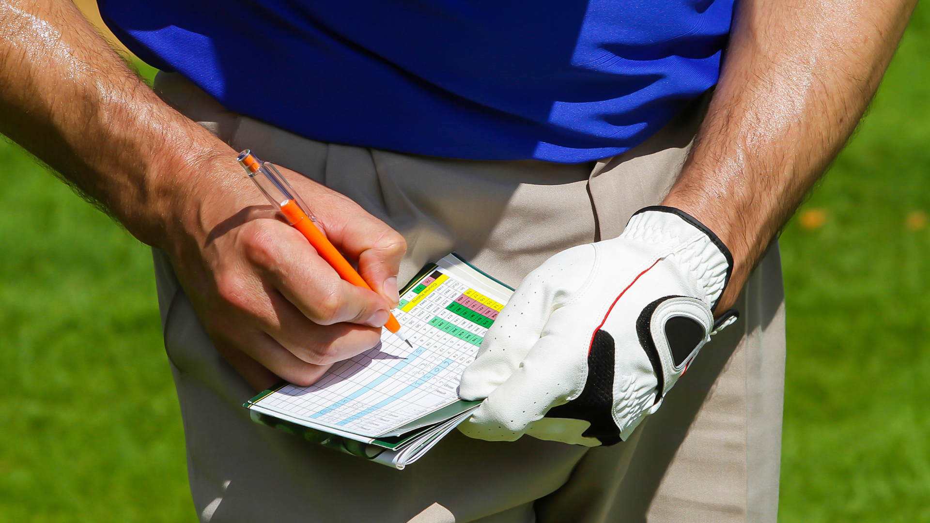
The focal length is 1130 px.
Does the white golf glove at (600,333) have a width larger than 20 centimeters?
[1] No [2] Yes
1
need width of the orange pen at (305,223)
1.0 centimeters.
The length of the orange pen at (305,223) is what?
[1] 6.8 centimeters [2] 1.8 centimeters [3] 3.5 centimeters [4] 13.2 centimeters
4
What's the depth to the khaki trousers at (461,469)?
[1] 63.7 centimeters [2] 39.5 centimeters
1
